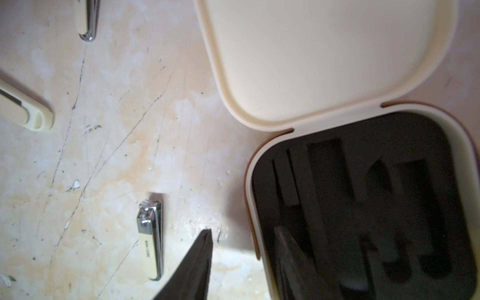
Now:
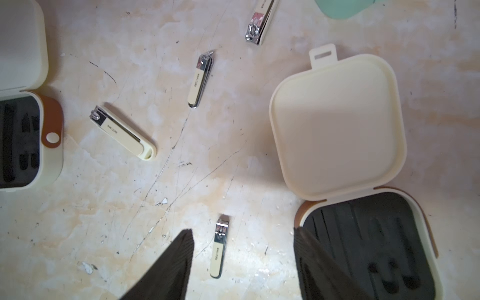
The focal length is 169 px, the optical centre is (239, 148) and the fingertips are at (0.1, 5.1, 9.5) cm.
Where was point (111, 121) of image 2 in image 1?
out of view
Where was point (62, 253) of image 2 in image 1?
out of view
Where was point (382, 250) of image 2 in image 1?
[387, 214]
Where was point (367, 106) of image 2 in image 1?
out of view
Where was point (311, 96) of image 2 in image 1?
out of view
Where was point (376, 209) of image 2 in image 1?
[382, 146]
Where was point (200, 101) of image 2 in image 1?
[96, 28]
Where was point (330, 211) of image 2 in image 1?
[301, 151]
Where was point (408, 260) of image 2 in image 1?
[432, 230]
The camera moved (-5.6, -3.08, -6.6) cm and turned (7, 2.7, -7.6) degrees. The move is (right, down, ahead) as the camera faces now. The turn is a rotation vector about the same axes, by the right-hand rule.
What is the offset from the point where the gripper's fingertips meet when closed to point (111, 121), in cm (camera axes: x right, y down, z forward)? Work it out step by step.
Match in image 1: out of view, so can't triangulate
Depth ≈ 20.1 cm
Right of the camera ≈ -15.4 cm
Down from the camera ≈ -2.9 cm
From the fingertips = (right, down, depth) - fingertips = (-15.4, -2.9, 20.1) - (0.1, 5.1, 9.5) = (-15.5, -8.0, 10.6) cm
Would the fingertips close on that exact spot? no
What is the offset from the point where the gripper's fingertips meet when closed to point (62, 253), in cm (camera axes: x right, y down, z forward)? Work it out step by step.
Match in image 1: out of view, so can't triangulate
Depth ≈ 20.0 cm
Right of the camera ≈ -21.2 cm
Down from the camera ≈ 11.7 cm
From the fingertips = (right, down, depth) - fingertips = (-21.2, 11.7, 20.0) - (0.1, 5.1, 9.5) = (-21.3, 6.6, 10.5) cm
Would the fingertips close on that exact spot? no
